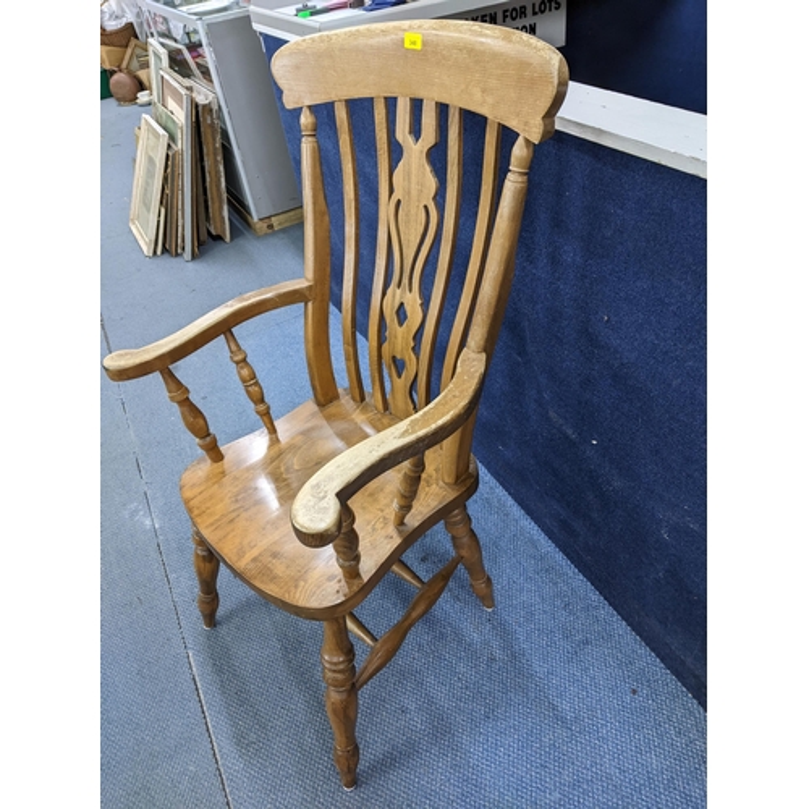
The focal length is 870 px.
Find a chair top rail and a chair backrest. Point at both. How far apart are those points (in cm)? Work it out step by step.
Chair top rail: at (431, 68), depth ≈ 130.4 cm
Chair backrest: at (415, 194), depth ≈ 142.9 cm
Gap in the image plane ≈ 16.0 cm
Depth gap = 142.9 - 130.4 = 12.5 cm
Total distance = sqrt(gap in the image plane^2 + depth gap^2) = sqrt(16.0^2 + 12.5^2) = 20.3 cm
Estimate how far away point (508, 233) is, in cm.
128.1
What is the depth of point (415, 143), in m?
1.400
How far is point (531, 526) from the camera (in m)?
2.040
